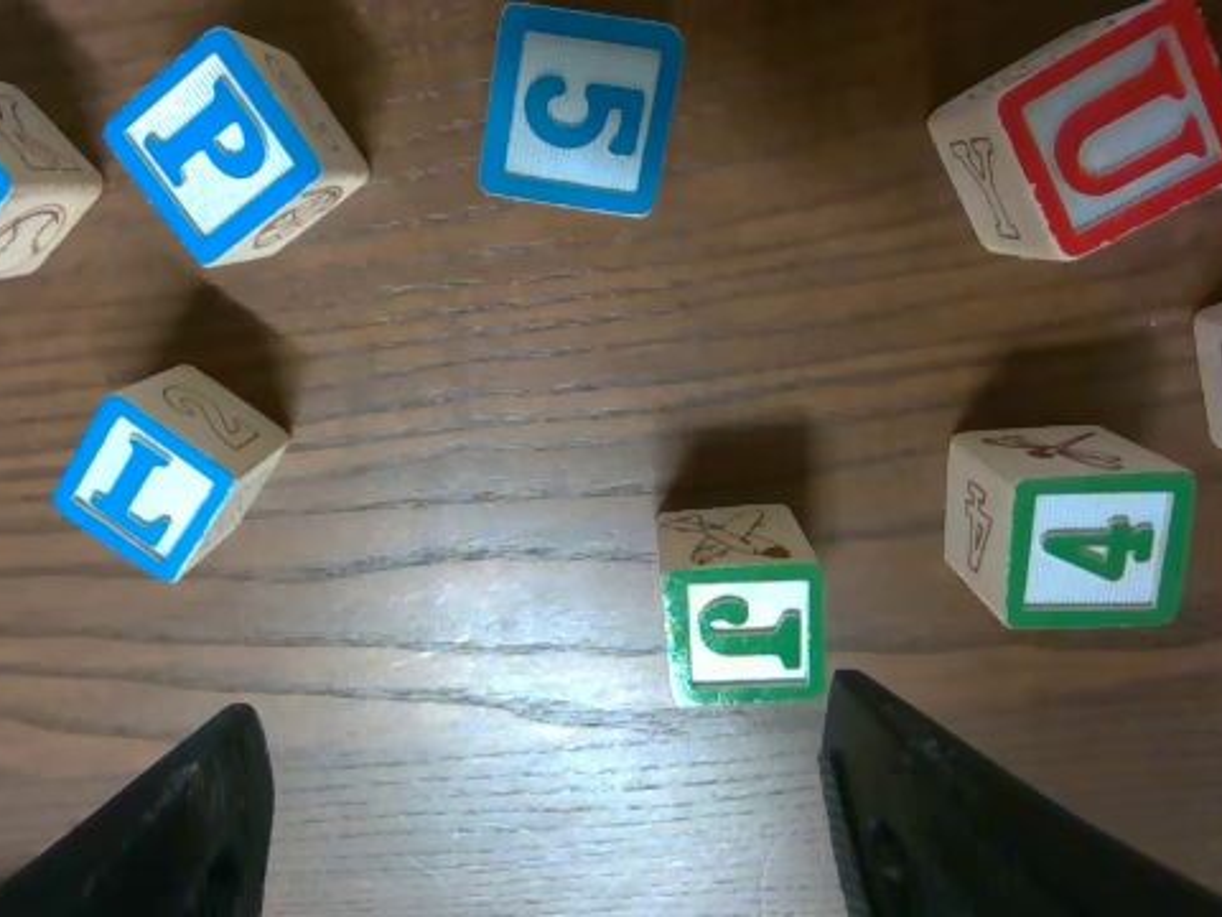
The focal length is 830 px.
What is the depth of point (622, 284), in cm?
17.2
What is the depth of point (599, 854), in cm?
21.6
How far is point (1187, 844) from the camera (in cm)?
19.7
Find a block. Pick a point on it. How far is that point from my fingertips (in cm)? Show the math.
Where the fingertips would meet: at (519, 757), depth ≈ 9.5 cm
Block: at (589, 67), depth ≈ 13.3 cm
Ahead = object depth − fingertip depth = 13.3 − 9.5 = 3.8 cm
Right of the fingertips ≈ 1.1 cm
Down from the fingertips ≈ -9.7 cm
Total distance = √(ahead² + right² + down²) = √(3.8² + 1.1² + (-9.7)²) = 10.5 cm
